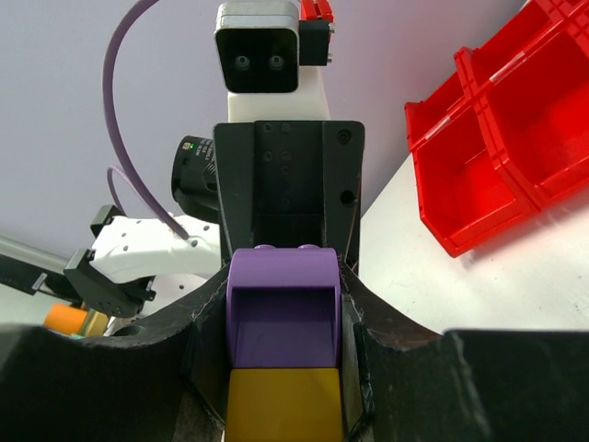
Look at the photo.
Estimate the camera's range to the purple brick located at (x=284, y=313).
0.106 m

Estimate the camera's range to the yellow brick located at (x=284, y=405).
0.096 m

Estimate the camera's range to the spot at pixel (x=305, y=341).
0.103 m

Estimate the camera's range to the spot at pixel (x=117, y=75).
0.628 m

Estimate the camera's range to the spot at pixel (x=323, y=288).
0.106 m

